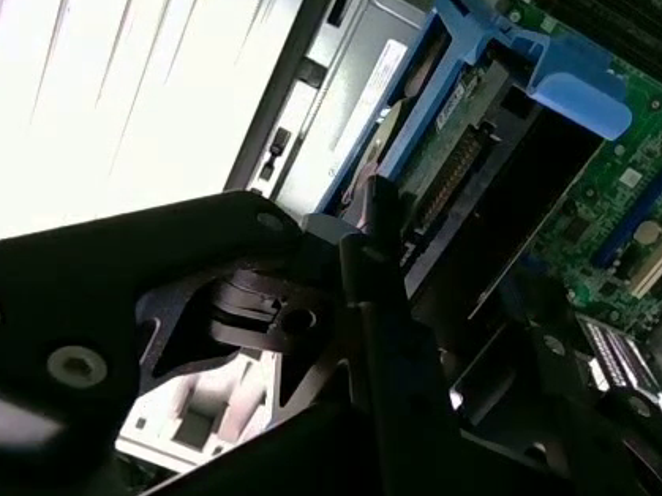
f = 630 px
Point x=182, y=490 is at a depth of 0.067 m.
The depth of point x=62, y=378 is 0.069 m.
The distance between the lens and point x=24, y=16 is 0.452 m.
